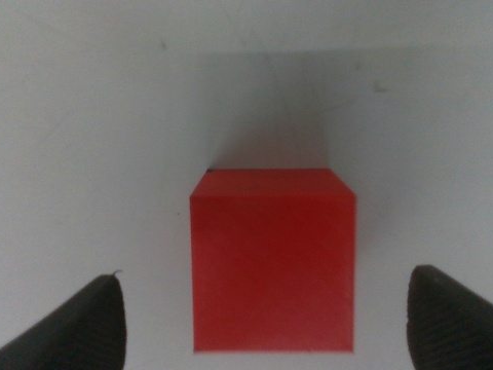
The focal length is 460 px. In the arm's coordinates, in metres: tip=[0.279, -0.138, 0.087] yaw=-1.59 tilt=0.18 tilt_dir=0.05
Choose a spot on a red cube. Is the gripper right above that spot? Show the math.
Red cube: at (272, 260)
Where the gripper would land: (270, 286)
Offset right in the image ≈ 0.001 m
Offset up in the image ≈ 0.008 m
Image right, in the arm's axes = (cos(yaw), sin(yaw)) = (cos(-1.59), sin(-1.59)) = (-0.019, -1.000)
Image up, in the arm's axes = (-sin(yaw), cos(yaw)) = (1.000, -0.019)
Move = offset right × image right + offset up × image up = 0.001 × (-0.019, -1.000) + 0.008 × (1.000, -0.019) = (0.008, -0.001) m
New position = tip + move = (0.279, -0.138) + (0.008, -0.001) = (0.287, -0.139) m
Distance to move = √(0.008² + (-0.001)²) = 0.008 m
Lined up (within 0.02 m)? 0.008 < 0.02, so yes
